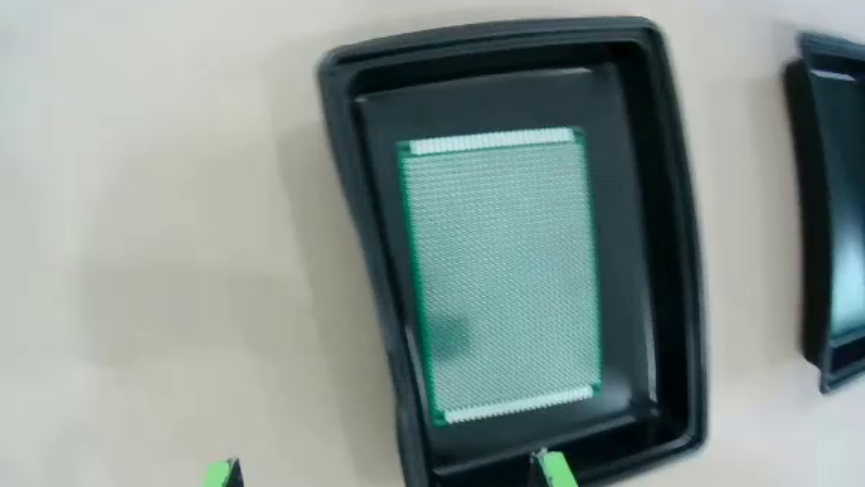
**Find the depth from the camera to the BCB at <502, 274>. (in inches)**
I'd say 8.7 in.

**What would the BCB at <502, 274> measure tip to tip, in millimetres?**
About 122 mm, I think.

